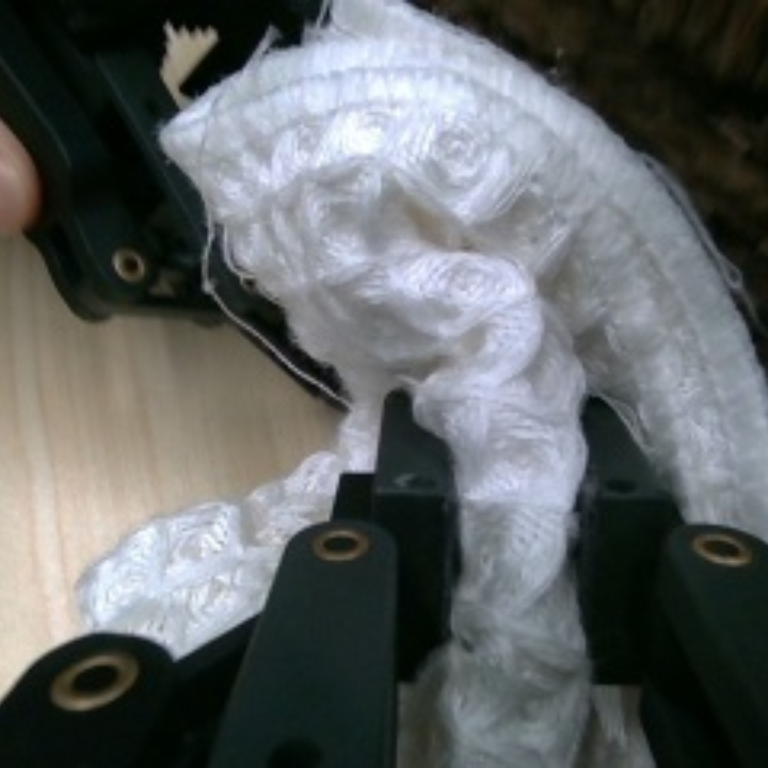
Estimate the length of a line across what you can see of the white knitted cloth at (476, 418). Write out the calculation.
Physical size ≈ 9.3 cm
Edge pixels: (89, 625), (725, 287)
Size in pixels = √((725 - 89)² + (625 - 287)²) = 720 px
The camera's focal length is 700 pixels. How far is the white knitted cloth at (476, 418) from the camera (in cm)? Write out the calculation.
Distance = focal length · physical size / size in pixels = 700 · 9.3 / 720 = 9.0 cm
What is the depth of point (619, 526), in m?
0.074
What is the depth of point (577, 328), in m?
0.092
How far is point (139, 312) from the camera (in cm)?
12.7
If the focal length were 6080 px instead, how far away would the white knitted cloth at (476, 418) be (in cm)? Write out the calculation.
Distance = focal length · physical size / size in pixels = 6080 · 9.3 / 720 = 78.5 cm
